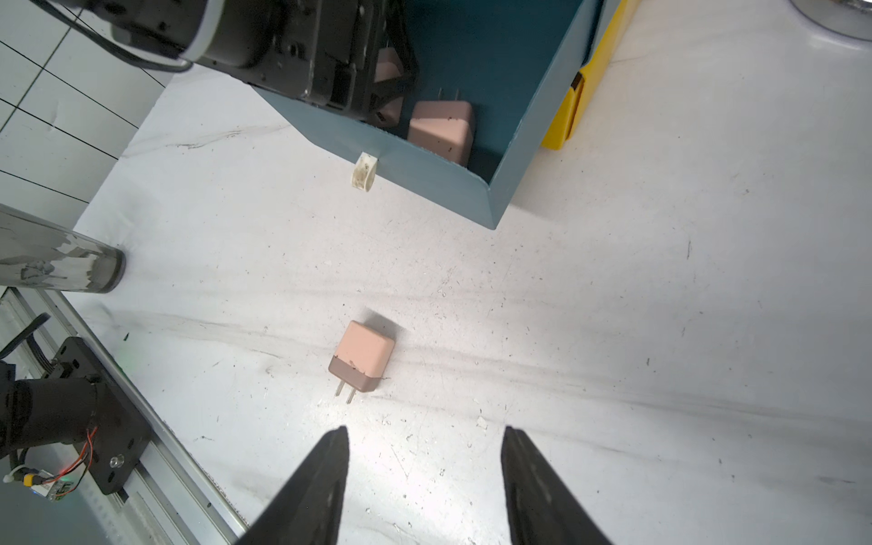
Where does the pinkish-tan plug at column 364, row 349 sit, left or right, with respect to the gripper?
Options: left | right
left
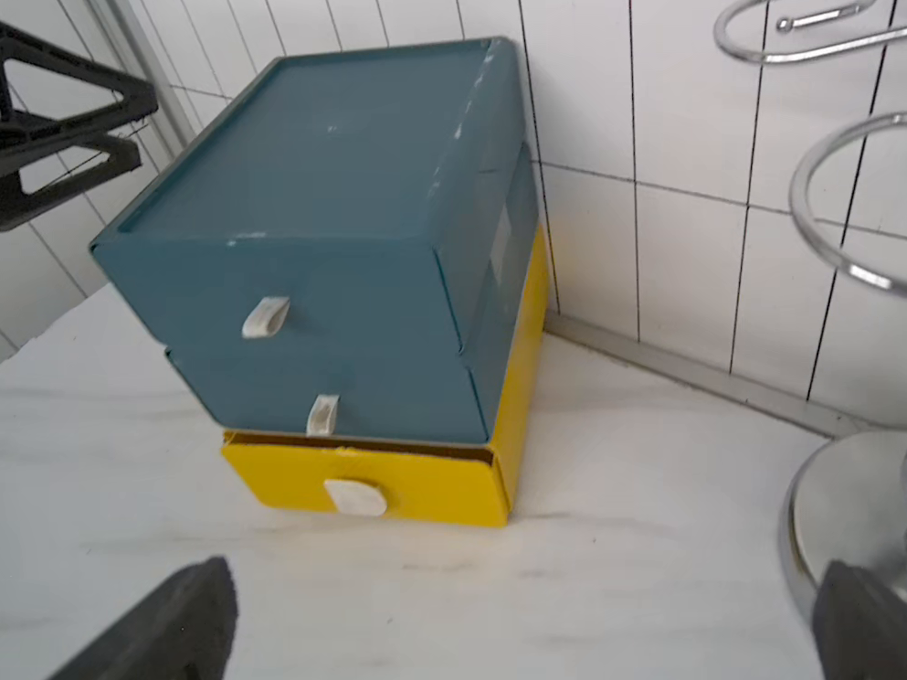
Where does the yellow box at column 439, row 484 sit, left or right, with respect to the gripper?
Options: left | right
left
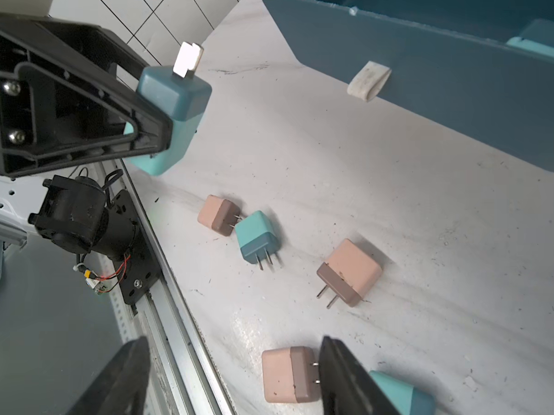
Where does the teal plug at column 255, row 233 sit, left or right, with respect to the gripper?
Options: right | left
right
